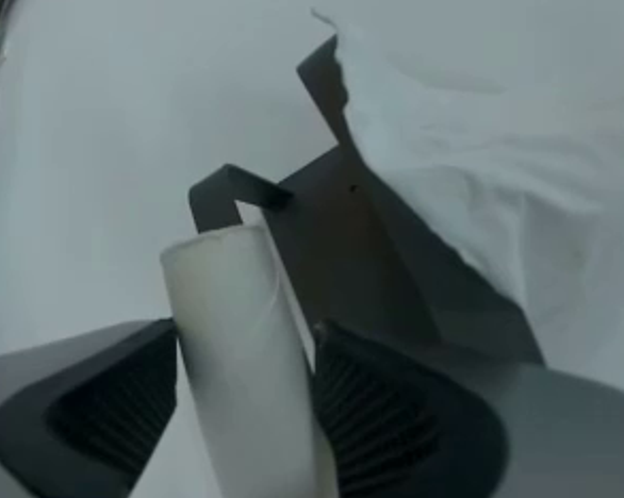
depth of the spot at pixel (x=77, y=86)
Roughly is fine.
32 centimeters

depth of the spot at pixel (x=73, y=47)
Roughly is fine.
34 centimeters

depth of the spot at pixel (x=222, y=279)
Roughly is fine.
10 centimeters

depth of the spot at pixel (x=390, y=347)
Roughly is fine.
8 centimeters

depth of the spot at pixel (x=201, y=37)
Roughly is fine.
23 centimeters

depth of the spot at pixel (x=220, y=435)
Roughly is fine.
10 centimeters

